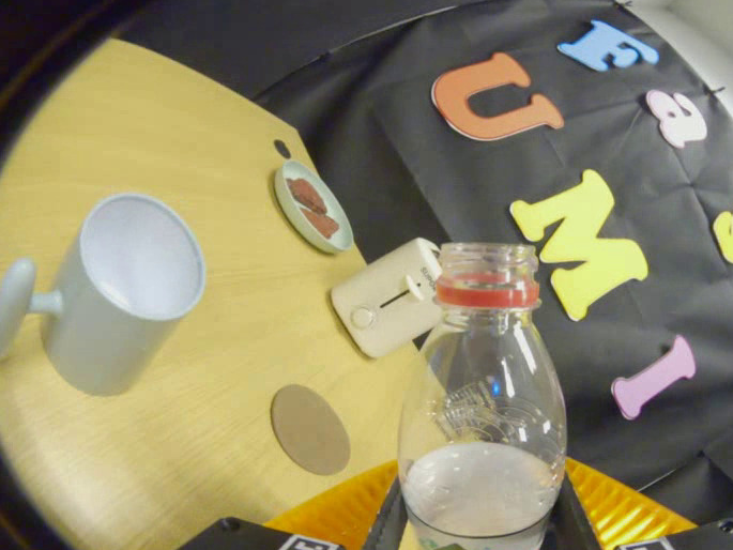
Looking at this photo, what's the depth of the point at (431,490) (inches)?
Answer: About 3in.
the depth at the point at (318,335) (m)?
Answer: Depth: 0.43m.
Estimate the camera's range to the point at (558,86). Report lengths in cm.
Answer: Maybe 75cm.
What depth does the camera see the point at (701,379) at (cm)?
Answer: Estimated at 64cm.
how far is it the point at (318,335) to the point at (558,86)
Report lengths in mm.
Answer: Approximately 952mm.
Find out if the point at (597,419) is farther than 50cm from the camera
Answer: Yes.
